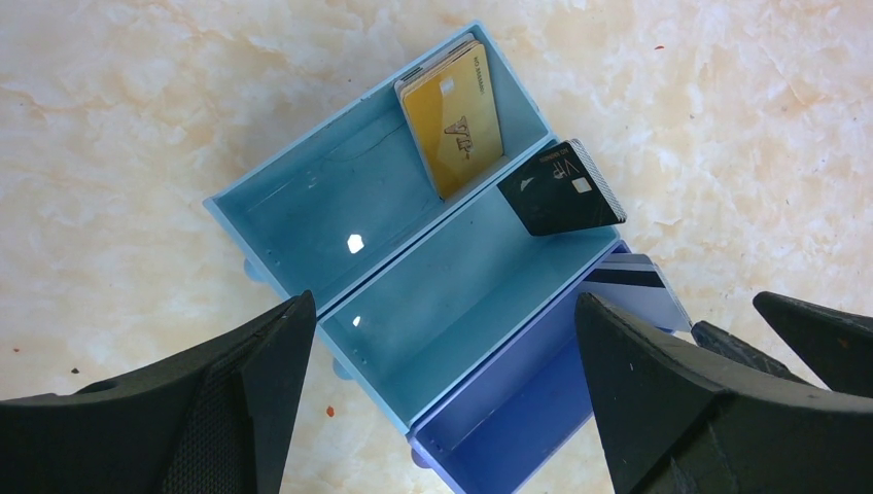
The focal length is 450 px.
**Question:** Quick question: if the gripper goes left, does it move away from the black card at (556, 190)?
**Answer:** Yes.

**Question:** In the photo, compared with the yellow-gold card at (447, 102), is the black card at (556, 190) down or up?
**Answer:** Down.

